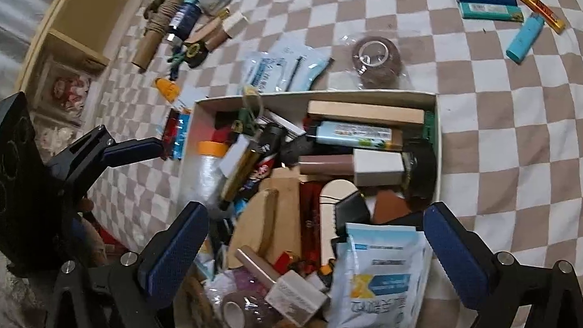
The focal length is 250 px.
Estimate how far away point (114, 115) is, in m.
0.475
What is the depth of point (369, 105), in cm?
20.6
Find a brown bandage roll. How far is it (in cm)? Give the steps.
Position in the image: (375, 56)
Edges: (352, 62), (401, 62)
Apparent size = 401 - 352 = 49 px
True size: about 4.9 cm
Distance from the camera = focal length * true size / apparent size = 250 * 4.9 / 49 = 25.0 cm
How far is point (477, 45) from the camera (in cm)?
22.1
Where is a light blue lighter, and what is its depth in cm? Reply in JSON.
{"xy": [524, 45], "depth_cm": 19.0}
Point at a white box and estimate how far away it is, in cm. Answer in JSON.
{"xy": [291, 105], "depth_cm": 24.8}
